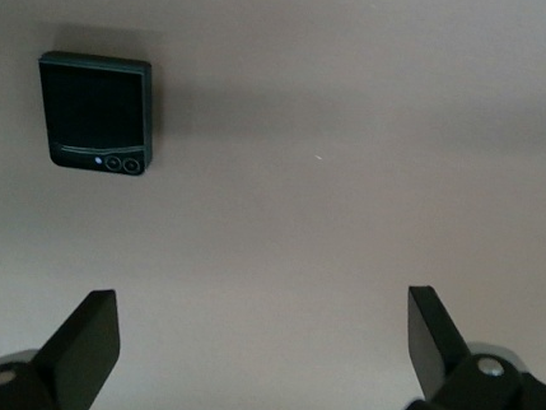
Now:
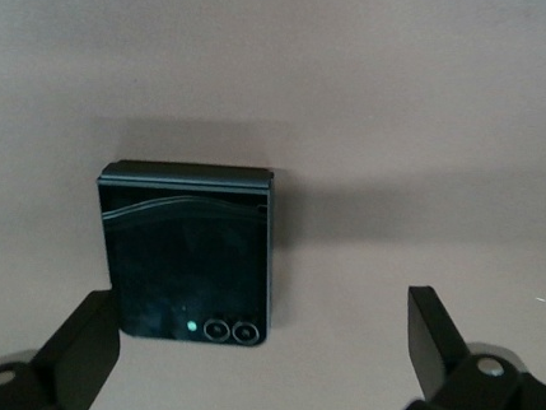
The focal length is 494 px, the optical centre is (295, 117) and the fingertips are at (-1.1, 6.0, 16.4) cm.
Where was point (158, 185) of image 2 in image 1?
[78, 65]
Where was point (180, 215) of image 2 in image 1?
[90, 85]
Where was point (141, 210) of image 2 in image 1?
[66, 81]
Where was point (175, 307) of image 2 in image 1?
[87, 146]
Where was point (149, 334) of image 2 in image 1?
[71, 164]
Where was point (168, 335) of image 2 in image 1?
[83, 166]
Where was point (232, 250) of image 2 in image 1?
[122, 109]
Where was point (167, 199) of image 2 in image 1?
[83, 74]
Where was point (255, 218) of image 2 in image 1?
[134, 88]
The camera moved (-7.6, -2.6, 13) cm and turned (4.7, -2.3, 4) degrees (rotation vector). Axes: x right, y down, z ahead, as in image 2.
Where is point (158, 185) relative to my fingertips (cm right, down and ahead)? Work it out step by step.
Match in image 1: (78, 65)
Lens distortion: small
With the camera's turn undone = (78, 65) rotated by (-4.7, 2.3, -4) degrees = (100, 120)
Shift in y = 120 - 185 = -65 px
Pixels from centre = 120 - 117 = 3 px
Depth = (focal length · move down - pixels from centre · move ahead) / shift = (494 · (-2.6) - 3 · 13) / (-65) = (-1284.4 - 39) / (-65) = -1323.4 / (-65) = 20.4 cm
Right of the camera = (x - centre x) · depth / focal length = (158 - 295) · 20.4 / 494 = -5.7 cm
Down from the camera = (y - centre y) · depth / focal length = (185 - 117) · 20.4 / 494 = 2.8 cm
From the fingertips = (right, down, depth) - fingertips = (-5.7, 2.8, 20.4) - (-1.1, 6.0, 16.4) = (-4.6, -3.2, 4.0) cm
Would the fingertips close on that exact spot? no
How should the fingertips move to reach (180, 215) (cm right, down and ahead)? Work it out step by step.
Match in image 1: (90, 85)
Lens distortion: small
With the camera's turn undone = (90, 85) rotated by (-4.7, 2.3, -4) degrees = (113, 139)
Shift in y = 139 - 215 = -76 px
Pixels from centre = 139 - 117 = 22 px
Depth = (focal length · move down - pixels from centre · move ahead) / shift = (494 · (-2.6) - 22 · 13) / (-76) = (-1284.4 - 286) / (-76) = -1570.4 / (-76) = 20.7 cm
Right of the camera = (x - centre x) · depth / focal length = (180 - 295) · 20.7 / 494 = -4.8 cm
Down from the camera = (y - centre y) · depth / focal length = (215 - 117) · 20.7 / 494 = 4.1 cm
From the fingertips = (right, down, depth) - fingertips = (-4.8, 4.1, 20.7) - (-1.1, 6.0, 16.4) = (-3.7, -1.9, 4.3) cm
Would the fingertips close on that exact spot? no
